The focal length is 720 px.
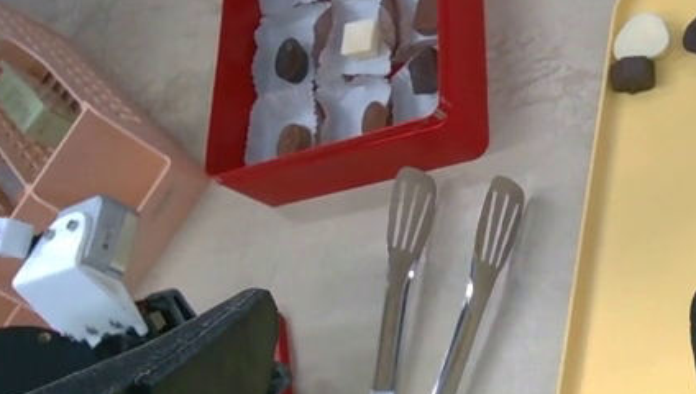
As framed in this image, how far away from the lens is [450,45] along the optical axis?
0.454m

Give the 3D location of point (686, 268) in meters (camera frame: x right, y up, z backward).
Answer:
(0.189, -0.040, -0.371)

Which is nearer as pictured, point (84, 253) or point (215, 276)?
point (84, 253)

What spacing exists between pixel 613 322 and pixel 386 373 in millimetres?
151

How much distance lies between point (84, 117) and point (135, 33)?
0.626ft

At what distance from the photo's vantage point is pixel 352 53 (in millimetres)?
556

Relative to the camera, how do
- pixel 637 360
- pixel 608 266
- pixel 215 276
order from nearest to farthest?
pixel 637 360, pixel 608 266, pixel 215 276

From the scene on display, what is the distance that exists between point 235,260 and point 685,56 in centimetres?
36.7

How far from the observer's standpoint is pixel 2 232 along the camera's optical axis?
39.3 centimetres

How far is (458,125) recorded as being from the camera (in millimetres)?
449

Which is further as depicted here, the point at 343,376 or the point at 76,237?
the point at 343,376

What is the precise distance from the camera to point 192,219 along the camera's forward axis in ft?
2.077

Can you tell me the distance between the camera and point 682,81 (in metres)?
0.406

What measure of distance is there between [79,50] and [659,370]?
0.681 meters

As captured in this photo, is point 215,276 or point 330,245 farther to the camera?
point 215,276

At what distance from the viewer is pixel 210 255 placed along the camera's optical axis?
0.607 meters

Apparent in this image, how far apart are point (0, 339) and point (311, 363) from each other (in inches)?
9.43

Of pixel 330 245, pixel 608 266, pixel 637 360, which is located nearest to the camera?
pixel 637 360

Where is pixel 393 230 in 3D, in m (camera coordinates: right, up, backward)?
(0.031, -0.022, -0.469)

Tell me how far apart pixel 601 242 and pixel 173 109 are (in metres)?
0.435

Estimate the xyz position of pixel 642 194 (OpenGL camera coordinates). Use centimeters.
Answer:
(17.4, 0.2, -40.0)

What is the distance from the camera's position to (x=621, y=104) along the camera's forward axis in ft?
1.396

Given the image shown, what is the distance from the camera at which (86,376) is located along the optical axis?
0.104 meters
